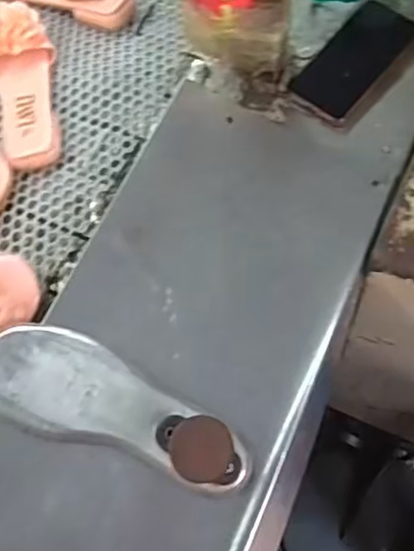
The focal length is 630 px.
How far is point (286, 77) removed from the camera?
67.0 cm

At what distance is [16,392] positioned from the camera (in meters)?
0.546

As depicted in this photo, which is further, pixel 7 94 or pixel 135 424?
pixel 7 94

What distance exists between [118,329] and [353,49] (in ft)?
1.305

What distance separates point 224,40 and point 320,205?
18.8 centimetres

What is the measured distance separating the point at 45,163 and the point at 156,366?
26.9 centimetres

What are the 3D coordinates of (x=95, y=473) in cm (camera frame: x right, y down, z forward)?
(-9.2, 16.4, 54.5)

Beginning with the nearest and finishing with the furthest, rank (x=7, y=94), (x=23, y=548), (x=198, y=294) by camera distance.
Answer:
(x=23, y=548), (x=198, y=294), (x=7, y=94)

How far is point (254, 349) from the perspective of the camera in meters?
0.570

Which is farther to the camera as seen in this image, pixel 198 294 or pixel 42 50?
pixel 42 50

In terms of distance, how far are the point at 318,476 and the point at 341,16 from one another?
83.9cm

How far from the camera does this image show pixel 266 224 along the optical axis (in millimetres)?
603

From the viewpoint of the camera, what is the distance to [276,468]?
53.9 cm

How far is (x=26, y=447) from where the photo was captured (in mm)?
544

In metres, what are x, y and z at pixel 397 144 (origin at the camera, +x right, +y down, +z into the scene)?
(0.200, -0.137, 0.642)

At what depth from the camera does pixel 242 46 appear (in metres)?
0.615

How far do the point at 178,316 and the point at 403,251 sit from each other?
22.0 centimetres

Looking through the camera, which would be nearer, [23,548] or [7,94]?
[23,548]

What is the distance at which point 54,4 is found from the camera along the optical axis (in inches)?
30.00

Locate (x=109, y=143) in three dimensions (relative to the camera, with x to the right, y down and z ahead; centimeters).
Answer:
(-10.8, -14.8, 70.2)

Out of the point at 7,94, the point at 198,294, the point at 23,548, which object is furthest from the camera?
the point at 7,94

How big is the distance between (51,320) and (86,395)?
7.6 cm

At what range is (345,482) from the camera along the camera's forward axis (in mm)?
1184
